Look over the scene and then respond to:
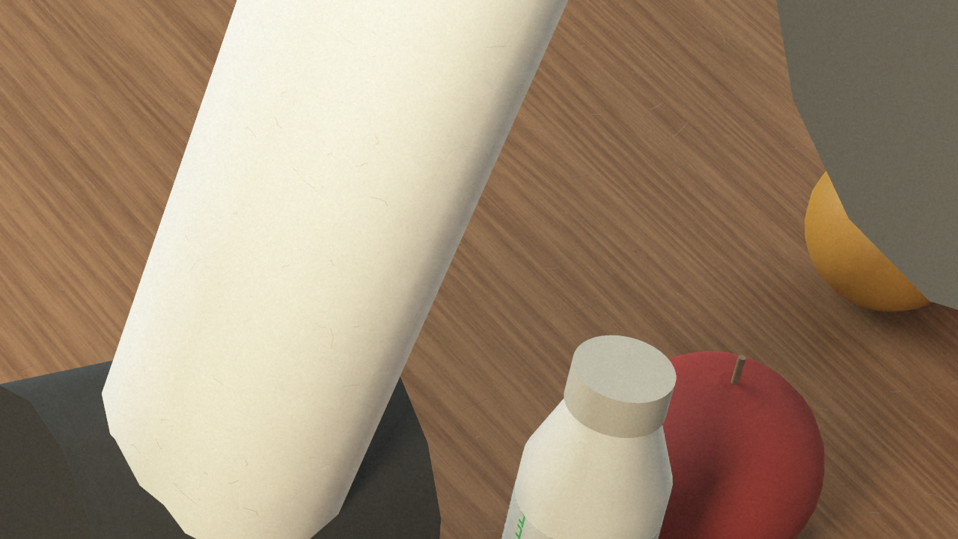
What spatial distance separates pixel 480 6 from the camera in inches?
28.84

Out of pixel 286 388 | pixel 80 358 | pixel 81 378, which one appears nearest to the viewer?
pixel 286 388

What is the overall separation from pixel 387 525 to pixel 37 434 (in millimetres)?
97

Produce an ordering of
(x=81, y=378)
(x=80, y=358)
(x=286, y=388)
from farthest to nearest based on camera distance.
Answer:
1. (x=80, y=358)
2. (x=81, y=378)
3. (x=286, y=388)

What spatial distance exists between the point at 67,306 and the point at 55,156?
0.085 metres

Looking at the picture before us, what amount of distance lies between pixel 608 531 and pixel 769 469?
0.314 feet

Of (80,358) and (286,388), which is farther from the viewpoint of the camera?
(80,358)

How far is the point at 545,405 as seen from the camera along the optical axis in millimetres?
1139

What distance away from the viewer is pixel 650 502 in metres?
0.969

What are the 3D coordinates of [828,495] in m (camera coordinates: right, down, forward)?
(0.116, 0.075, 1.128)

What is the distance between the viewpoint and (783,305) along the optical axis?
1209 millimetres

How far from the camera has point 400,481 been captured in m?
0.908

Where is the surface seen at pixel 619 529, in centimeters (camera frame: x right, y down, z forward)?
(4.0, 7.4, 96.8)

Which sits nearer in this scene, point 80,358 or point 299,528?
point 299,528

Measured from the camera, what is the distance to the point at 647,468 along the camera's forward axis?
38.00 inches

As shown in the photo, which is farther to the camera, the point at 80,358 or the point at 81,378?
the point at 80,358

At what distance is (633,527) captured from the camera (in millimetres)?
970

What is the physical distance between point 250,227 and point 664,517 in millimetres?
292

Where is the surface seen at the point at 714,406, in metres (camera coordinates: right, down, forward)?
(0.073, 0.042, 1.050)

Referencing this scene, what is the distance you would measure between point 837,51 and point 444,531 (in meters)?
0.596

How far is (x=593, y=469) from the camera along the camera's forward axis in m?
0.960

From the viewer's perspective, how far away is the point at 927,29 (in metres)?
0.478

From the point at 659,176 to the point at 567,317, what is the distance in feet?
0.331
